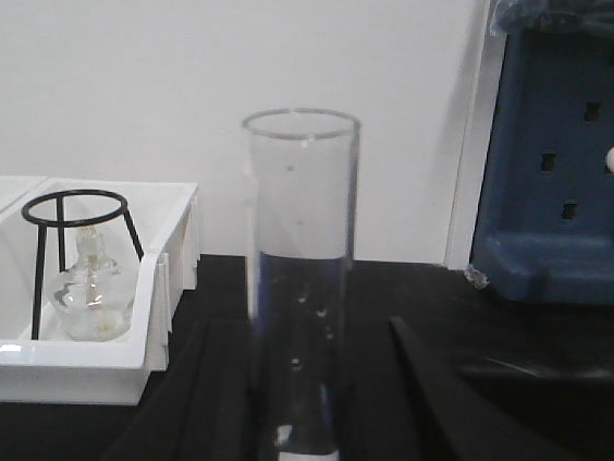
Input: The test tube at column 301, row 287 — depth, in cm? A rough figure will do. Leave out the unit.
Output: 10
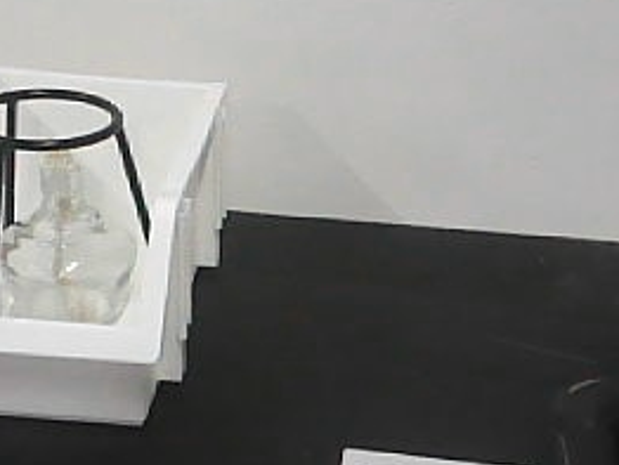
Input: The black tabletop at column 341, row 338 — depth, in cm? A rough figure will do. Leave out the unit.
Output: 68
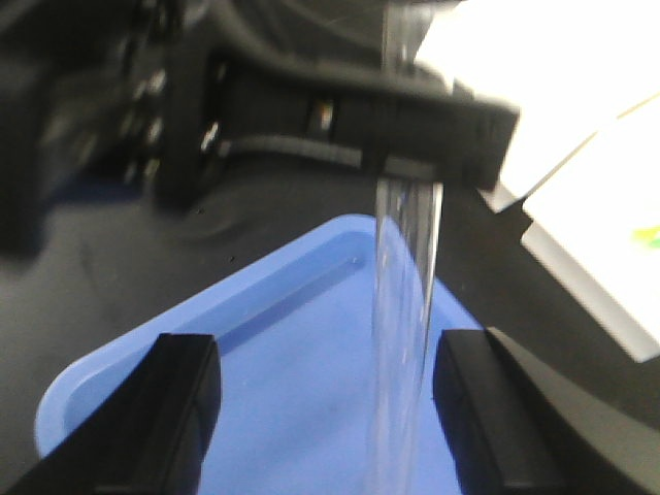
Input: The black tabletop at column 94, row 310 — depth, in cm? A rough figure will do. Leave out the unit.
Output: 36
